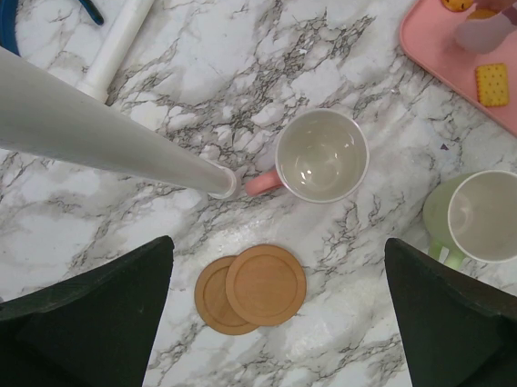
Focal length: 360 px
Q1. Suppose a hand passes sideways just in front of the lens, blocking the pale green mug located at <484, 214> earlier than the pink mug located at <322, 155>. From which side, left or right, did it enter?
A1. right

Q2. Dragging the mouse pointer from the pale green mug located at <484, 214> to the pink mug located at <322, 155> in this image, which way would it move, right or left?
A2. left

